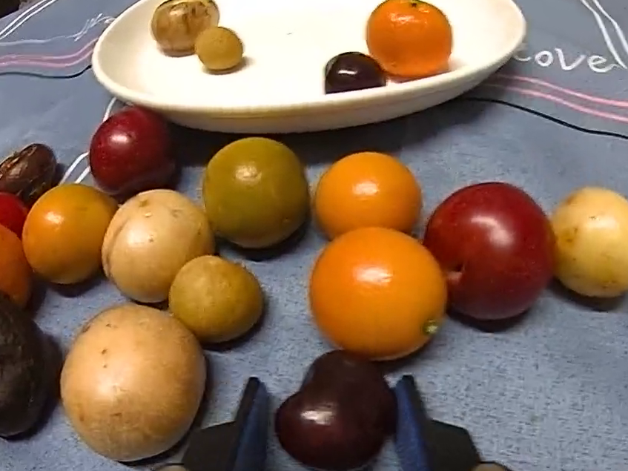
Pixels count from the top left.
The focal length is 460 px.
- the orange fruit near (377,288) span across: 0.037 metres
